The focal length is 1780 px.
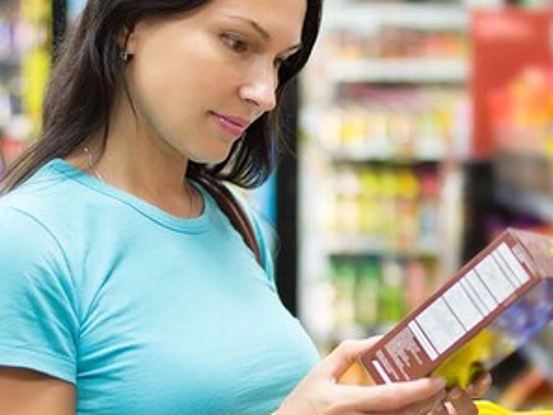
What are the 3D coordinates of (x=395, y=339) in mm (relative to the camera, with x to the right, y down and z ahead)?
(84, 93, 1247)

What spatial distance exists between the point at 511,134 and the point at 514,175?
14 cm

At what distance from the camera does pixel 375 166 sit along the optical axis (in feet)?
25.7

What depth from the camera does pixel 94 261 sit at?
4.55 ft

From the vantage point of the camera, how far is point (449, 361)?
1.24 m

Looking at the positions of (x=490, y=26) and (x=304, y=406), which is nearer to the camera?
(x=304, y=406)

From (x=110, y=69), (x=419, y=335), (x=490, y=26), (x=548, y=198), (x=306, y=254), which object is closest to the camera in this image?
(x=419, y=335)

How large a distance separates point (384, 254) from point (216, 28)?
6.64m

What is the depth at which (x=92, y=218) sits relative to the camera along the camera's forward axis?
141 cm

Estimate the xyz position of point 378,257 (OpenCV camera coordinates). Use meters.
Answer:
(0.46, 0.23, 8.01)

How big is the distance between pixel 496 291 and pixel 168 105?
0.34 meters

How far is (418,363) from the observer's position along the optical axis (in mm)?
1234

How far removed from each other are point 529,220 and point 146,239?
391cm

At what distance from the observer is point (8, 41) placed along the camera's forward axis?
274 inches

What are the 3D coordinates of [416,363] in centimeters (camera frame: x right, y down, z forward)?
(10, 11, 123)

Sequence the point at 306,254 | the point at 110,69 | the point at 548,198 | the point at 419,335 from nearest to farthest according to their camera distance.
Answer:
the point at 419,335 < the point at 110,69 < the point at 548,198 < the point at 306,254

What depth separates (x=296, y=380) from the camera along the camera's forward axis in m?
1.46

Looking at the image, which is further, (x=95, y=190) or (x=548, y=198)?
(x=548, y=198)

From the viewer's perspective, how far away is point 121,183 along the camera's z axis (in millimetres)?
1475

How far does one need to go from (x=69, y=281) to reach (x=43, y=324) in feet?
0.16

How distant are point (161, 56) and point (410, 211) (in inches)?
249

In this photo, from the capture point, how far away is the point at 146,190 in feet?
4.88

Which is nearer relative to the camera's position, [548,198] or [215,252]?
[215,252]
